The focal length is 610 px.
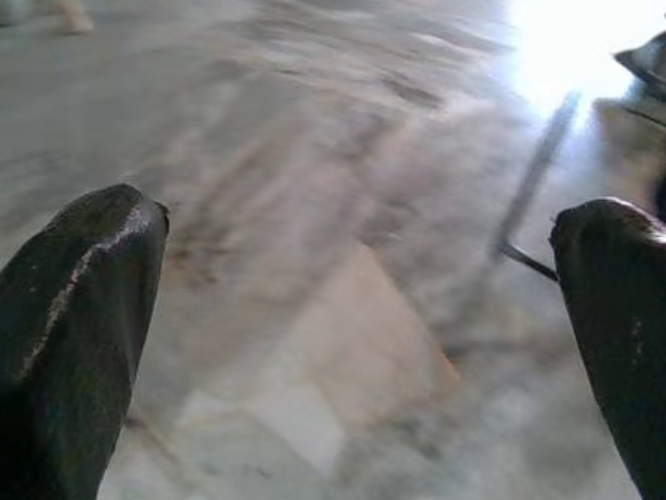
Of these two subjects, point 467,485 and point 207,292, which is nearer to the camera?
point 467,485

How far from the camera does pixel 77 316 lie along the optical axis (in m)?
0.067

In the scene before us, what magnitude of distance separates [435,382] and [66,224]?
909 millimetres

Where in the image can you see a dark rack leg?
[537, 182]

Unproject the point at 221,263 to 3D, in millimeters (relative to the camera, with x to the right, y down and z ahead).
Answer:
(-196, 24, 1073)

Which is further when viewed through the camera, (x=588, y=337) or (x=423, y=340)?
(x=423, y=340)

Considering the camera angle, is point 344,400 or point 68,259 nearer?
point 68,259

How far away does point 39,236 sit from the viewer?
0.077m

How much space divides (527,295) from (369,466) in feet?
1.371

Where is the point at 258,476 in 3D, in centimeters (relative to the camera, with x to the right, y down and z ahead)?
(-10.0, 30.6, 84.1)

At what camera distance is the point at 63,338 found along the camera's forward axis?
0.064 metres

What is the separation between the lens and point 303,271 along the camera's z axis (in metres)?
1.070

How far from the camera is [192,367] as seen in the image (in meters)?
0.937

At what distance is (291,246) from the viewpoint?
3.630 feet

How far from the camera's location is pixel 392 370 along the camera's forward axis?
0.952 metres

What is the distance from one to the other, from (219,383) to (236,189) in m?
0.423

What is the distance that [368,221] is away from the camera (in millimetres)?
1165

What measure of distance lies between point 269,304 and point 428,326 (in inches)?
10.40
